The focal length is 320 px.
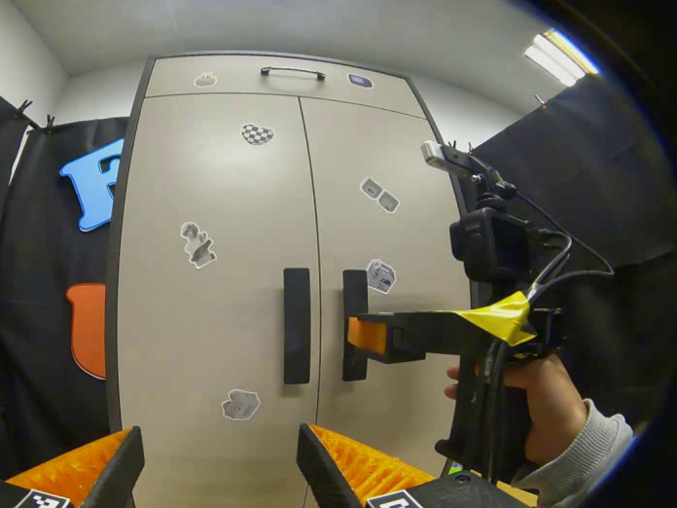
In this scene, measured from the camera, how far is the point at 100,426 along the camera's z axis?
47.3 centimetres

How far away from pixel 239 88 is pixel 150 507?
29.00 inches

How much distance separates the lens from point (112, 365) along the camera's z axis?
260 mm

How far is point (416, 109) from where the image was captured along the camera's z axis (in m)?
0.519

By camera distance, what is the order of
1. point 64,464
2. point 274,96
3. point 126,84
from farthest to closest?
point 126,84 → point 274,96 → point 64,464

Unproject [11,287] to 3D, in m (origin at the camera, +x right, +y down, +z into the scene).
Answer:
(-0.794, 0.063, 0.446)

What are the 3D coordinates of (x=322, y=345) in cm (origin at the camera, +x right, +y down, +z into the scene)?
(-1.5, 12.2, 35.4)

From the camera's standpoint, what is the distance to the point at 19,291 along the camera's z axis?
1.501 feet

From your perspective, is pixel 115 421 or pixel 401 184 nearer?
pixel 115 421

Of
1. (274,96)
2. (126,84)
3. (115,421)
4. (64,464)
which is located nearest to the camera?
(64,464)

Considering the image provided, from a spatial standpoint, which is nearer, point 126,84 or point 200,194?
point 200,194

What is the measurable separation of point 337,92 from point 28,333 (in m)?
0.910

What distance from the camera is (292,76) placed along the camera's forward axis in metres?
0.457

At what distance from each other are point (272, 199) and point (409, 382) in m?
0.328

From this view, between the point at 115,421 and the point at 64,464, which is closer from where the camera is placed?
the point at 64,464

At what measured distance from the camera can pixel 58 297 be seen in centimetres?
51.1

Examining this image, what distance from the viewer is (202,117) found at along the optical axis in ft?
1.241

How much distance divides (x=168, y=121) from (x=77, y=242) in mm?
495

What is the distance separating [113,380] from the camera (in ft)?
0.841

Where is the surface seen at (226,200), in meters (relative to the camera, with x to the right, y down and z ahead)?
(-0.131, -0.075, 0.354)

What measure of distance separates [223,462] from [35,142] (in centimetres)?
113.1

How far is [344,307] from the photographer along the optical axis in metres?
0.356

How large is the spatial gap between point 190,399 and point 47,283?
23.12 inches
